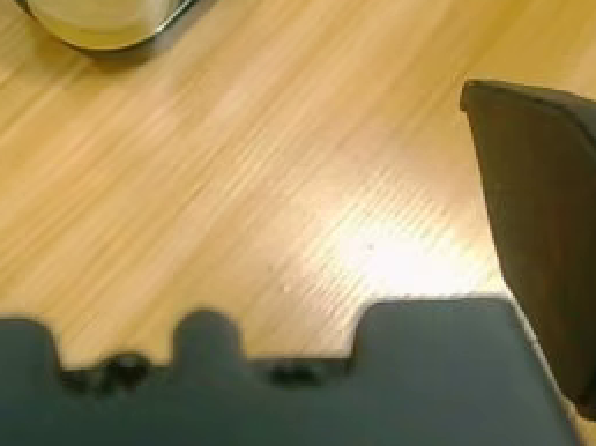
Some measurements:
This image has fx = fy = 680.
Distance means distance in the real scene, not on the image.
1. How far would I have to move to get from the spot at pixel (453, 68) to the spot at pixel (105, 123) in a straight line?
around 16 cm
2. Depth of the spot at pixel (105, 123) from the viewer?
around 29 cm
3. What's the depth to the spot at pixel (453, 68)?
around 33 cm
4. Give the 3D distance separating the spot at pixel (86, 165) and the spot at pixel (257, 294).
around 9 cm
